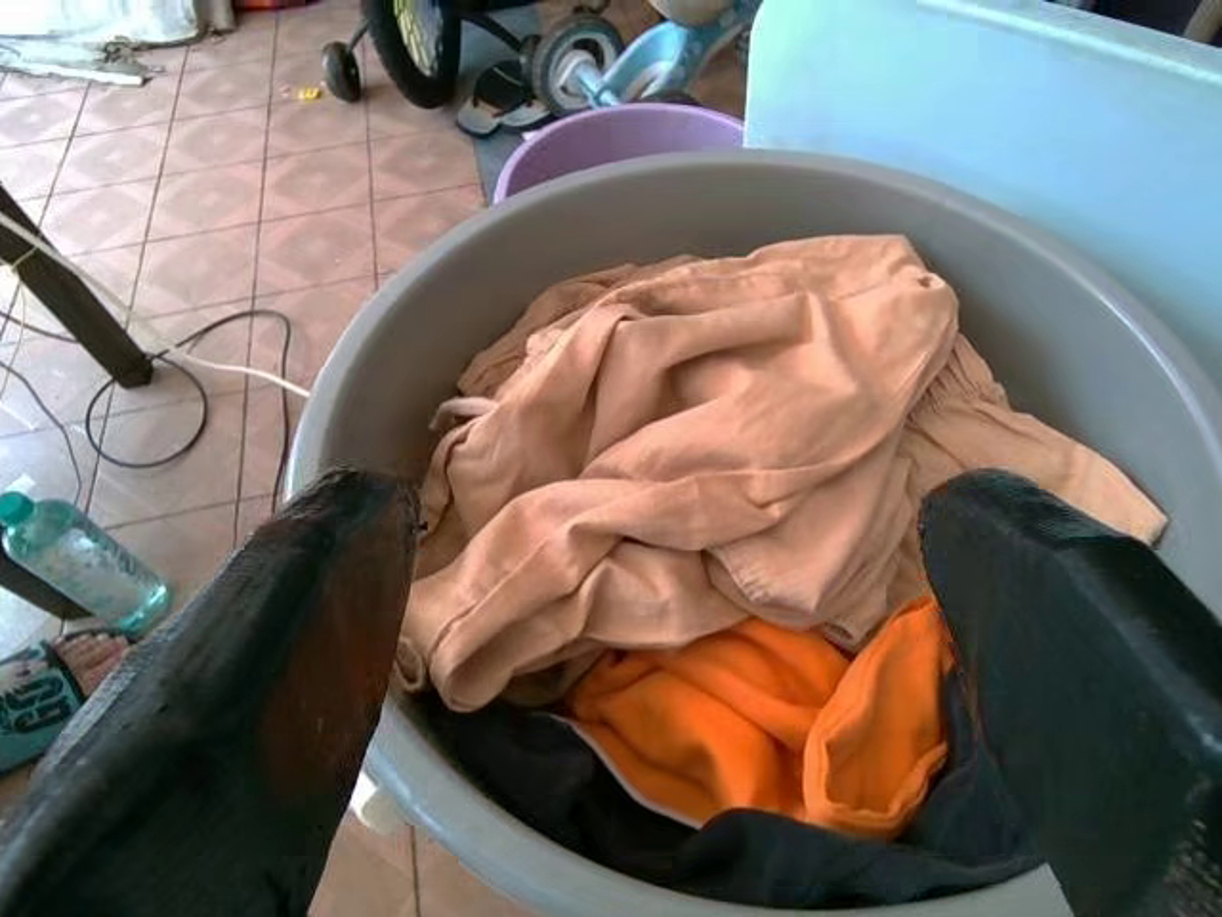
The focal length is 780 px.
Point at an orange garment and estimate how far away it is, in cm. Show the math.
Location: (753, 717)
Edge pixels: (602, 754), (940, 714)
Apparent size = sqrt((940 - 602)^2 + (754 - 714)^2) = 340 px
Real size ≈ 11.4 cm
Distance from the camera = focal length * real size / apparent size = 780 * 11.4 / 340 = 26.2 cm
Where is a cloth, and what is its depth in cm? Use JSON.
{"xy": [680, 459], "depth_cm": 26.4}
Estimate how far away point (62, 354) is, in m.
1.10
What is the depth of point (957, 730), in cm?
24.8
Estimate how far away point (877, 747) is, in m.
0.25
